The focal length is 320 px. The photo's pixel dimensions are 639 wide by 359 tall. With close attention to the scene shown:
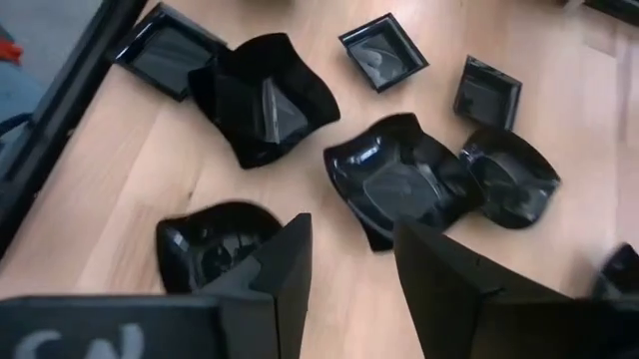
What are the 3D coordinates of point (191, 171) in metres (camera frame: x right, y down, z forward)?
(-0.097, -0.006, 0.249)

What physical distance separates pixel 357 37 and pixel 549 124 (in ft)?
0.72

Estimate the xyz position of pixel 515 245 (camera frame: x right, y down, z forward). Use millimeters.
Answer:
(179, 61, 292)

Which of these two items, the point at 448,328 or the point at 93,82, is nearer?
the point at 448,328

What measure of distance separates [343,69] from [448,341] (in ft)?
0.88

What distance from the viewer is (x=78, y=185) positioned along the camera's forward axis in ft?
0.75

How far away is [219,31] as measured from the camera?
0.28m

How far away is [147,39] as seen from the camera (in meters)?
0.26

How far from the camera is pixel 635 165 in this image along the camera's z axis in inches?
13.54

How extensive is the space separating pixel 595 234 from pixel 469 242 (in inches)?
5.50

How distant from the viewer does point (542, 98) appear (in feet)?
1.12

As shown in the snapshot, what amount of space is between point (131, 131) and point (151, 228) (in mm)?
78

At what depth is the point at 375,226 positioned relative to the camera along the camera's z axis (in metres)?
0.23

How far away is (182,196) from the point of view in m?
0.24

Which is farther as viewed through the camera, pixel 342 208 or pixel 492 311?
pixel 342 208

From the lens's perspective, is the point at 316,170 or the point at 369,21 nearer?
the point at 316,170

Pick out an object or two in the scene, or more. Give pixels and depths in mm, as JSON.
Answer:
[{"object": "rounded plate", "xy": [209, 244], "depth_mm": 227}, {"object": "wavy plate", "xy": [405, 189], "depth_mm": 244}]

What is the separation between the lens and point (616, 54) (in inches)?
15.01
